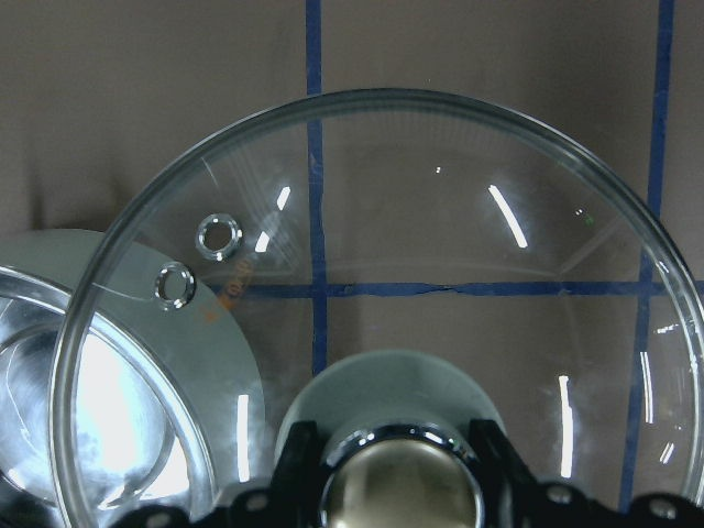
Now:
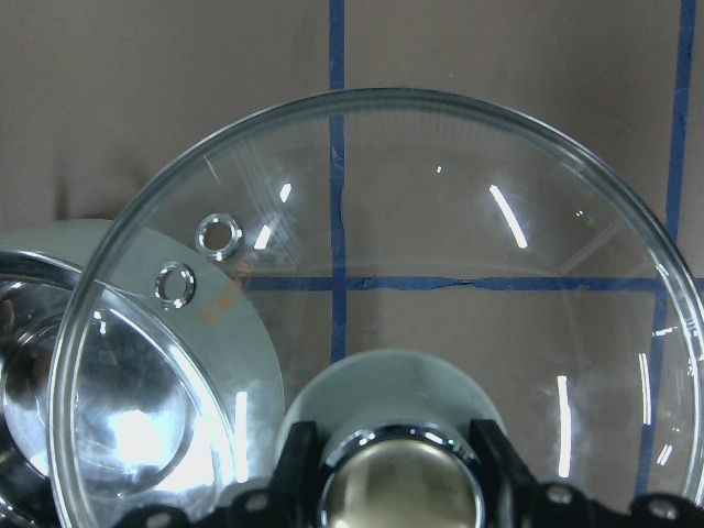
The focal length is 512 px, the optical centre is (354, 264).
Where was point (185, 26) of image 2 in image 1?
[159, 33]
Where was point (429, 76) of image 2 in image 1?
[407, 81]
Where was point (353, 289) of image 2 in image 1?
[333, 296]
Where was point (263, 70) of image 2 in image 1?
[239, 77]
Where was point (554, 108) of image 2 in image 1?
[533, 112]
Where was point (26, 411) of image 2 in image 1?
[3, 424]
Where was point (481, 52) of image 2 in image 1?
[459, 56]
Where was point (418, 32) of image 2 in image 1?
[395, 37]
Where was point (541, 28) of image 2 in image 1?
[519, 31]
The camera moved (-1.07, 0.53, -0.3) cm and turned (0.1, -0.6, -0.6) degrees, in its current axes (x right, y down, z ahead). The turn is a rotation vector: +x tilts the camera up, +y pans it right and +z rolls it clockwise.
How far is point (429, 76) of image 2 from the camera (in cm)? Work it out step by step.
Match in image 1: (407, 81)
Lens distortion: small
With the camera's turn undone = (407, 81) rotated by (-0.1, 0.6, 0.6) degrees = (414, 82)
Shift in x = 414 - 429 = -15 px
Pixels from centre = 414 - 354 = 60 px
Depth = (focal length × move right - pixels from centre × move ahead) / shift = (512 × (-1.07) - 60 × (-0.3)) / (-15) = (-547.84 - (-18)) / (-15) = -529.84 / (-15) = 35.3 cm
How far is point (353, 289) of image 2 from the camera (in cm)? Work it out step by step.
Match in image 1: (333, 296)
Lens distortion: small
With the camera's turn undone = (333, 296) rotated by (-0.1, 0.6, 0.6) degrees = (338, 297)
Shift in x = 338 - 353 = -15 px
Pixels from centre = 338 - 354 = -16 px
Depth = (focal length × move right - pixels from centre × move ahead) / shift = (512 × (-1.07) - (-16) × (-0.3)) / (-15) = (-547.84 - 4.8) / (-15) = -552.64 / (-15) = 36.8 cm
